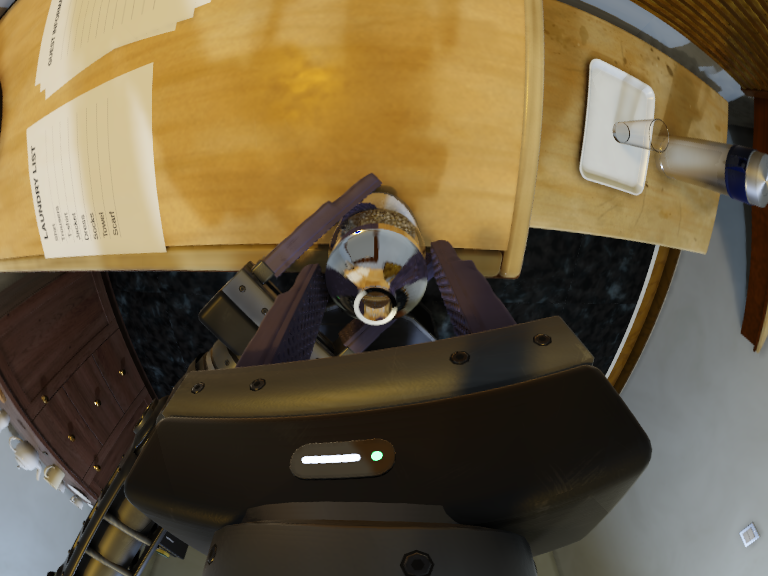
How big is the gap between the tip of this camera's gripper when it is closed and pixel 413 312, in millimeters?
780

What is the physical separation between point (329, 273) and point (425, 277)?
0.054 m

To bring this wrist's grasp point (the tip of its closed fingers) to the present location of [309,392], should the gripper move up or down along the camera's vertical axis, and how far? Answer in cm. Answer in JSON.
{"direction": "down", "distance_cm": 3.4}

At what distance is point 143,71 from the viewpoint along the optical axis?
192mm

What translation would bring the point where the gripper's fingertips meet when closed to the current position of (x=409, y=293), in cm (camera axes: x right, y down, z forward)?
(1.8, 1.4, -1.8)

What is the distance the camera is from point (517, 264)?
29.3 cm

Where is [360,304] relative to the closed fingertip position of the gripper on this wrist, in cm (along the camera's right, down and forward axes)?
(-0.8, 1.9, -3.3)

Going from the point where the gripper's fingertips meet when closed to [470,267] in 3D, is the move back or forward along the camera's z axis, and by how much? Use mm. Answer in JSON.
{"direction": "back", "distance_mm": 50}

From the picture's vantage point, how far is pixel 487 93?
0.222m

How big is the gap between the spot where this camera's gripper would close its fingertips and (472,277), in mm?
73

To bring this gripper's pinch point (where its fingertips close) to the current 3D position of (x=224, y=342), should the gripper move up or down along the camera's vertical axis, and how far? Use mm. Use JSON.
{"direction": "down", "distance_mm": 47}

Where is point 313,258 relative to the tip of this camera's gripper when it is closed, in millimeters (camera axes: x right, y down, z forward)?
(-63, -18, 103)

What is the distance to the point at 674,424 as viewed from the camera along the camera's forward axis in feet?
3.030

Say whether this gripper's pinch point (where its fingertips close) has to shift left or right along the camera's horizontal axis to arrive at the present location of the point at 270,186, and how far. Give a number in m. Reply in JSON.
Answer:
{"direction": "left", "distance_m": 0.099}

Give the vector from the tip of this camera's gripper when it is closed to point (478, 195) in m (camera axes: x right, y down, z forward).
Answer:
(0.090, -0.073, 0.078)

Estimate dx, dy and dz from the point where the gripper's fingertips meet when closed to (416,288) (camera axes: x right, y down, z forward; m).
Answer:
(0.022, 0.011, -0.013)

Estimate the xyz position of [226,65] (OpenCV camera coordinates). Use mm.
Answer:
(-143, -202, 204)

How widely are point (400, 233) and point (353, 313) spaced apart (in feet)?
0.182

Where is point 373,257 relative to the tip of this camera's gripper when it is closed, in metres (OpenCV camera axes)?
(-0.002, -0.005, -0.029)

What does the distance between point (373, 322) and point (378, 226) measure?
0.174ft
